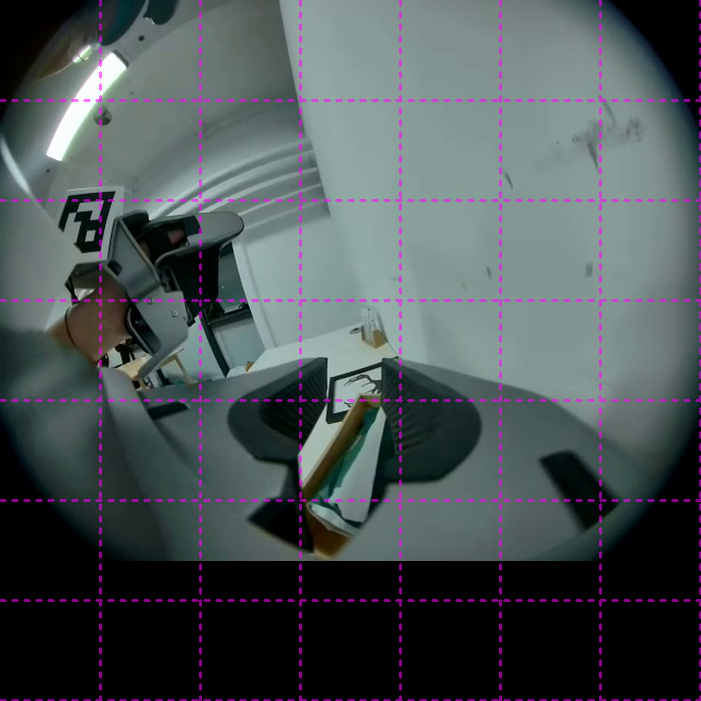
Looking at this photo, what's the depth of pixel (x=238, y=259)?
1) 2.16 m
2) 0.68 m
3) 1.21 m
3)

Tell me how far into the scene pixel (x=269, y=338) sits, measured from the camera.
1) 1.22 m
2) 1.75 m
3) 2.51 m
1)

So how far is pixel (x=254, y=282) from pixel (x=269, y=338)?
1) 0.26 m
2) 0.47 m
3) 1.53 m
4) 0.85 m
2)

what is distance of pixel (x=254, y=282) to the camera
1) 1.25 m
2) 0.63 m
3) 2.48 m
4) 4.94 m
1)

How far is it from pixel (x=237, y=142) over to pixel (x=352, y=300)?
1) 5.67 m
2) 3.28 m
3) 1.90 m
3)

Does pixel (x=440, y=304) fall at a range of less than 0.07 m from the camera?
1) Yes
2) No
2)

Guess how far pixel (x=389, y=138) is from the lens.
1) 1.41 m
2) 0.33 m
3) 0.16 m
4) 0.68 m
3)

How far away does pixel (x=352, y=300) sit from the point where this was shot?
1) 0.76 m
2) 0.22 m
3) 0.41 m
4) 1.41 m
4)

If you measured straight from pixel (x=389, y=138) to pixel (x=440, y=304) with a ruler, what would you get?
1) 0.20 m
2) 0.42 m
1)

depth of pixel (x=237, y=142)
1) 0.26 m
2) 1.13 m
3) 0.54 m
2)

